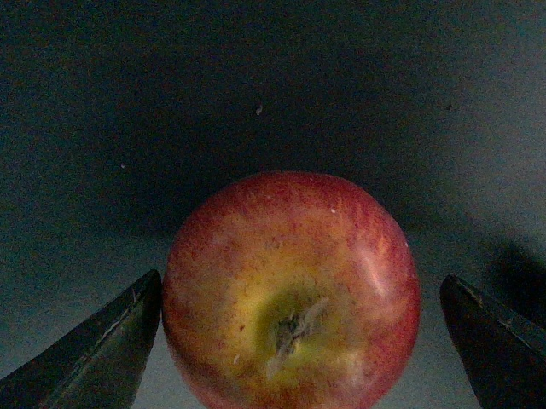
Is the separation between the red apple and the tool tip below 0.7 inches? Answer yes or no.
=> No
